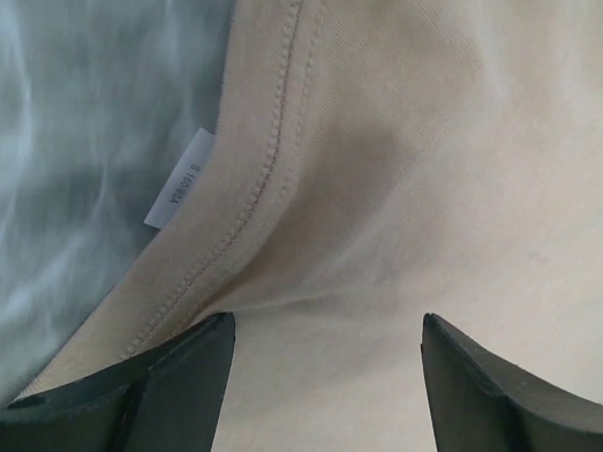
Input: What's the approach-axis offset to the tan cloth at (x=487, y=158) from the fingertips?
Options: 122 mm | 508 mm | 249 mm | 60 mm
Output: 60 mm
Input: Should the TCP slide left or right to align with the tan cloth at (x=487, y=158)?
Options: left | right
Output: right
